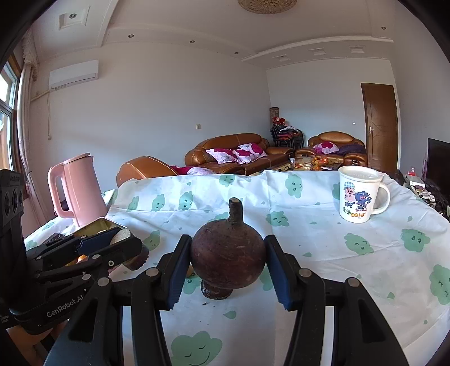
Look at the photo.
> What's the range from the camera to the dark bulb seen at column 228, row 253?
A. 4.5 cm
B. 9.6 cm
B.
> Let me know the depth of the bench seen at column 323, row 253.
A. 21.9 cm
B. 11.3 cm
A.
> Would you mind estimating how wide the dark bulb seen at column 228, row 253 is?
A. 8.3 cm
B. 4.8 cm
B.
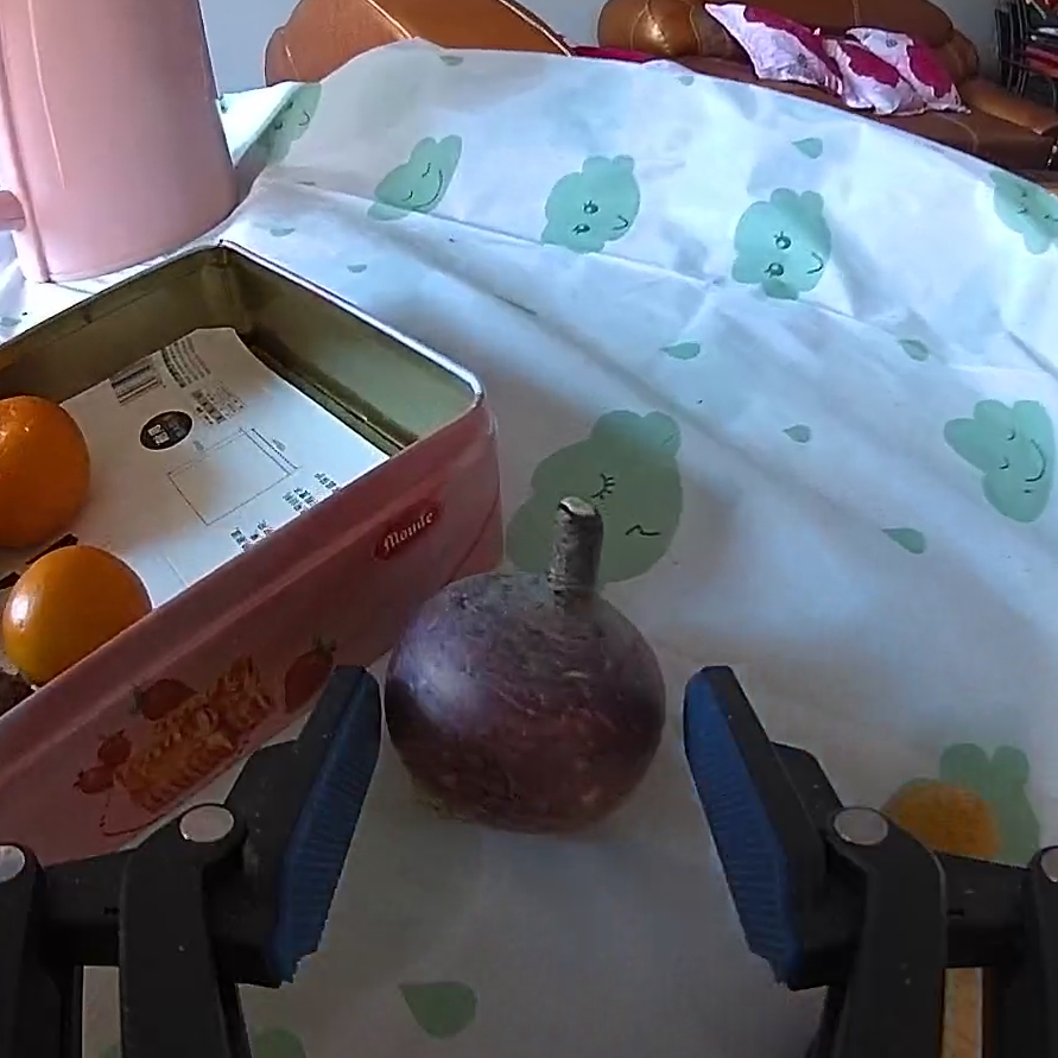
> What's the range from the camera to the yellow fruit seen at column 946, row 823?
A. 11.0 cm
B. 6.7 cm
A.
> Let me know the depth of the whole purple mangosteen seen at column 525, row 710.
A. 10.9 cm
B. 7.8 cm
A.
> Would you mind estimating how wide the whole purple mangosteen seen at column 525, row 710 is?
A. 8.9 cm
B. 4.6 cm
B.
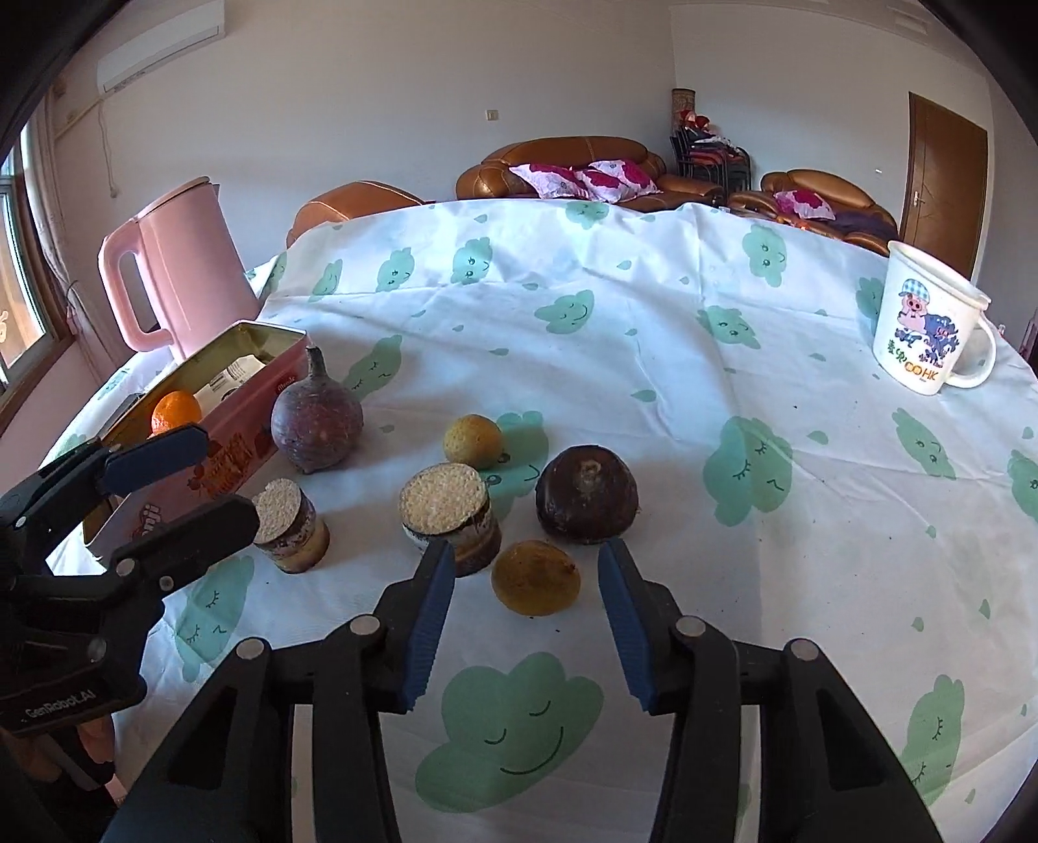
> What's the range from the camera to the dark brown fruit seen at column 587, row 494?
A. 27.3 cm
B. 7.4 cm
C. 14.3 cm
C.
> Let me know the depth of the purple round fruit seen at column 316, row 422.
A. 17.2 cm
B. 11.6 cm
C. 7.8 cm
A.
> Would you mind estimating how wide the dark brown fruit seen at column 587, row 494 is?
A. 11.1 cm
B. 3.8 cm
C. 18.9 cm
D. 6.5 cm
B.
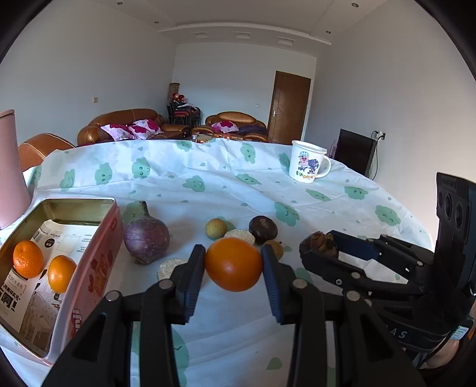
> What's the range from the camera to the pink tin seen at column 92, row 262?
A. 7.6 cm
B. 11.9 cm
B.
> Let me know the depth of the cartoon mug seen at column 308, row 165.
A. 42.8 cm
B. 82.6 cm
A.
